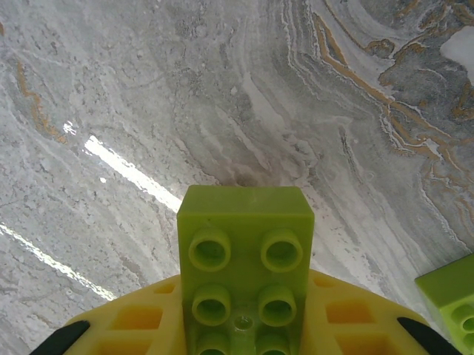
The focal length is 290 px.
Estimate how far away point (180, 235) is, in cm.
6.5
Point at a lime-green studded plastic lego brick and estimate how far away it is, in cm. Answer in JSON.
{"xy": [246, 237], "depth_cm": 6.6}
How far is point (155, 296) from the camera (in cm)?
7.3
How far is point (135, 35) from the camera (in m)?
0.106
